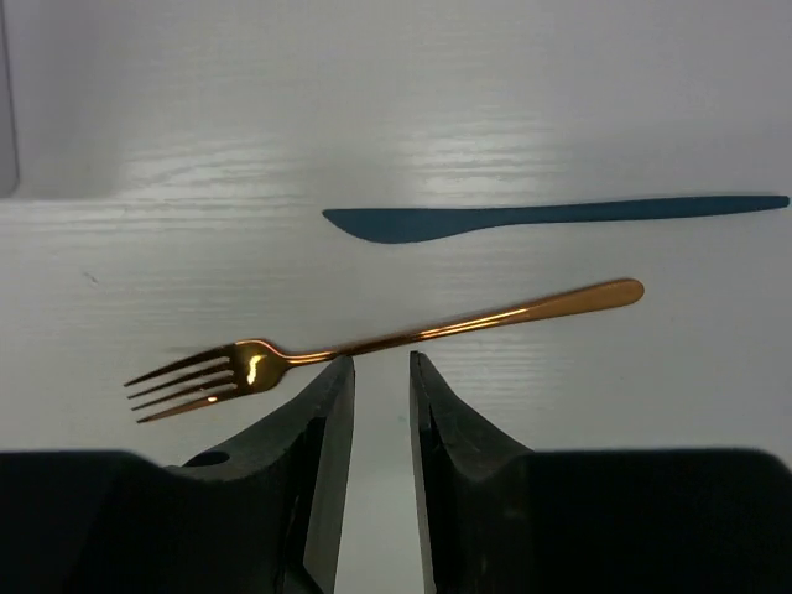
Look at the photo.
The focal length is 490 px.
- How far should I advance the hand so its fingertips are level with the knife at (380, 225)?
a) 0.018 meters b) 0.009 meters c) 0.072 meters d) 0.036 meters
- c)
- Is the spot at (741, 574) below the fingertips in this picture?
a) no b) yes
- b)
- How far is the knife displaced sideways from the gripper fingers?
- Left 0.002 meters.
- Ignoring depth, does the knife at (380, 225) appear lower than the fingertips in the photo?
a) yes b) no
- b)
